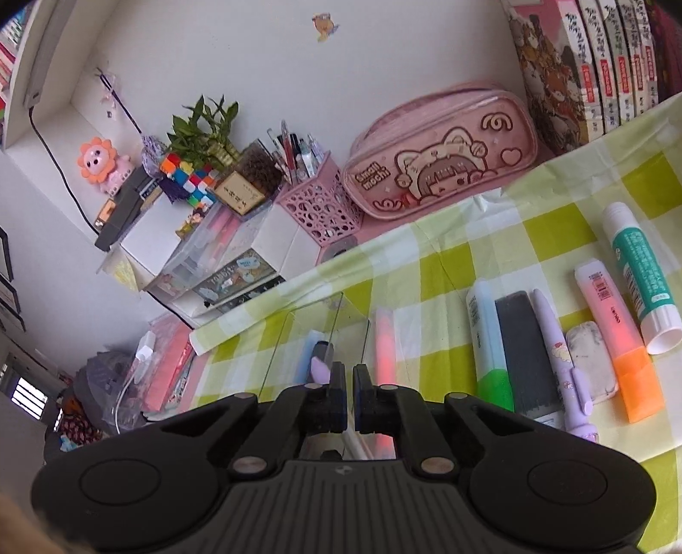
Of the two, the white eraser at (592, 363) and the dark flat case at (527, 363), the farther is the dark flat case.
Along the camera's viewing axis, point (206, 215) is 401 millimetres out.
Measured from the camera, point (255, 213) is 425 millimetres away.
